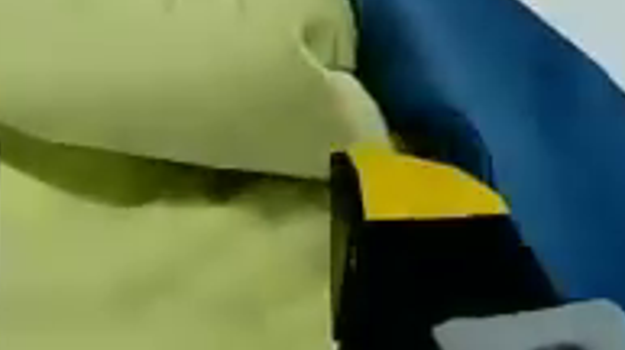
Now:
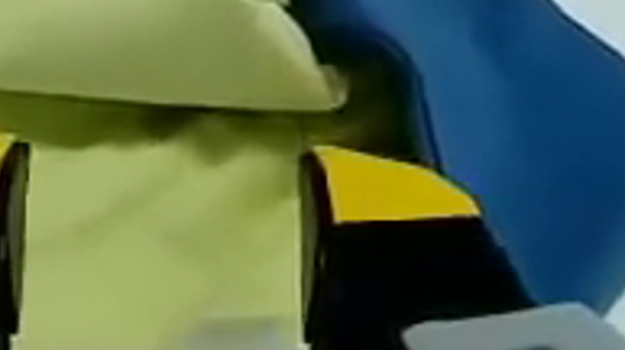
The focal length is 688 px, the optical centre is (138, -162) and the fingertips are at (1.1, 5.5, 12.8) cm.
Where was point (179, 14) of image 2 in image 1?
[237, 69]
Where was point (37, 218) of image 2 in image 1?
[85, 271]
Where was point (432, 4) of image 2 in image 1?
[490, 70]
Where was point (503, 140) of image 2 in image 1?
[555, 216]
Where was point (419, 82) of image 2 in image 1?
[482, 153]
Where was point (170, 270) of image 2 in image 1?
[222, 335]
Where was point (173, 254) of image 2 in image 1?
[226, 318]
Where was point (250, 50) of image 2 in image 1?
[312, 110]
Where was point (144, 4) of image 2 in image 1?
[201, 57]
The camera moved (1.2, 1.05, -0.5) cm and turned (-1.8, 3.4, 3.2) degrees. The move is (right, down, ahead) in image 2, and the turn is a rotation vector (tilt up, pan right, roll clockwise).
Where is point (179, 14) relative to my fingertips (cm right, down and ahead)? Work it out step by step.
In image 1: (237, 69)
Lens distortion: too large to triangulate
Estimated depth ≈ 18.0 cm
Right of the camera = (x - centre x) * depth / focal length = (179 - 138) * 18.0 / 688 = 1.1 cm
Down from the camera = (y - centre y) * depth / focal length = (14 - (-162)) * 18.0 / 688 = 4.6 cm
From the fingertips = (right, down, depth) - fingertips = (1.1, 4.6, 18.0) - (1.1, 5.5, 12.8) = (0.0, -0.9, 5.2) cm
Would the fingertips close on that exact spot? no
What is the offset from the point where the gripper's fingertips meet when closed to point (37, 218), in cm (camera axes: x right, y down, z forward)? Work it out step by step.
In image 1: (85, 271)
Lens distortion: too large to triangulate
Estimated depth ≈ 19.0 cm
Right of the camera ≈ -3.2 cm
Down from the camera ≈ 11.9 cm
From the fingertips = (right, down, depth) - fingertips = (-3.2, 11.9, 19.0) - (1.1, 5.5, 12.8) = (-4.3, 6.4, 6.2) cm
Would the fingertips close on that exact spot? no
